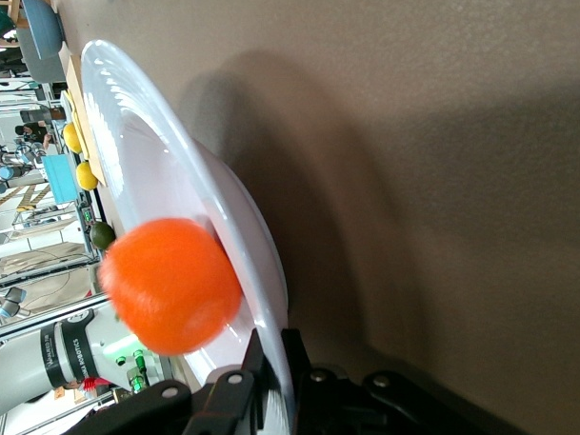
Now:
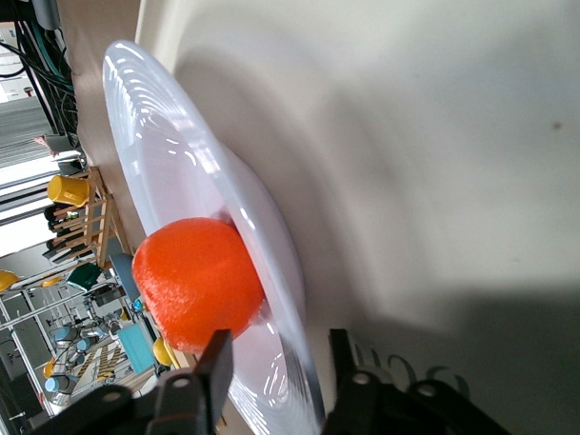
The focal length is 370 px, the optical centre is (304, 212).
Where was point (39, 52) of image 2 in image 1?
out of view
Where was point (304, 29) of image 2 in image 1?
out of view
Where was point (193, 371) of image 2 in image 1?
on the gripper
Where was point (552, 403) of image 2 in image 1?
out of view
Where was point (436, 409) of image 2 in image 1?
on the gripper
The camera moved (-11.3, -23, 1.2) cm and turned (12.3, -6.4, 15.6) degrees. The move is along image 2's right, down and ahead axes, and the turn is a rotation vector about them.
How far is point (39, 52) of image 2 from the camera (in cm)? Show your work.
In image 1: out of view, so can't triangulate
Depth ~ 70.8 cm
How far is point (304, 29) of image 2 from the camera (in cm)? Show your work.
In image 1: out of view, so can't triangulate
Depth ~ 10.8 cm
